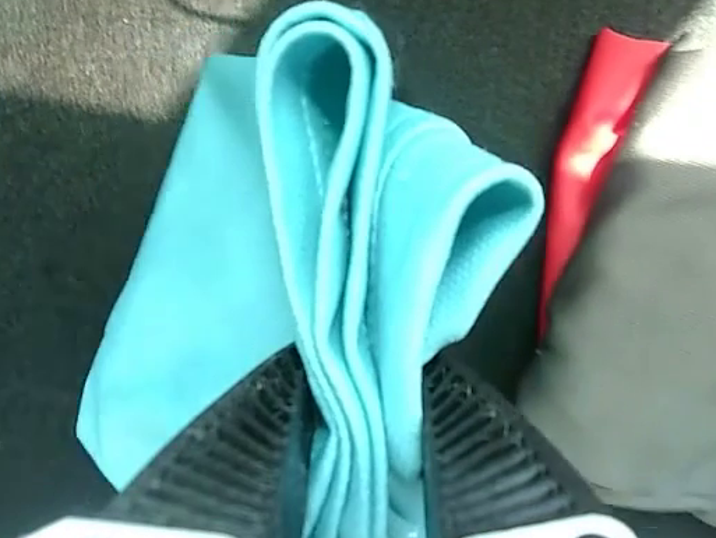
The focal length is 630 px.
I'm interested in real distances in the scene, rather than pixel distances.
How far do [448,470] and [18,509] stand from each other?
0.23m

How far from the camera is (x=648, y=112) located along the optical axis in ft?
0.68

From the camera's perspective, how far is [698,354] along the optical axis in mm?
195

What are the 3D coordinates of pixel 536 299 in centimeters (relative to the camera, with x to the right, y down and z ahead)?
(6.9, 1.2, 24.2)

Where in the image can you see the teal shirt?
(346, 204)

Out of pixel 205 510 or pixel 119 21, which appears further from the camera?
pixel 119 21

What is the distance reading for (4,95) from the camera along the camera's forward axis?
9.60 inches

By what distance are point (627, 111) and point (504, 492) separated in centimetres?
17.1

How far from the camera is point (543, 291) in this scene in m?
0.24

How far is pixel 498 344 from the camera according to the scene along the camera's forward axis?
24.4 cm

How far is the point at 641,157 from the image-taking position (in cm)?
20.5

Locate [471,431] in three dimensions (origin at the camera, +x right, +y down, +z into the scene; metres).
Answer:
(0.018, 0.026, 0.103)

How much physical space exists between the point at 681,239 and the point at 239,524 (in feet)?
0.55

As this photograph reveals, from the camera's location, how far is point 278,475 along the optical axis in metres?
0.10

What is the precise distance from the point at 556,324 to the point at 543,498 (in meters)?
0.13

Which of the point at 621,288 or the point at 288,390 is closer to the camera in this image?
the point at 288,390

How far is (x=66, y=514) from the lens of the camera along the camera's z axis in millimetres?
257

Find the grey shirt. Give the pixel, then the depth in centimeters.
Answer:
(697,343), 19.5 centimeters
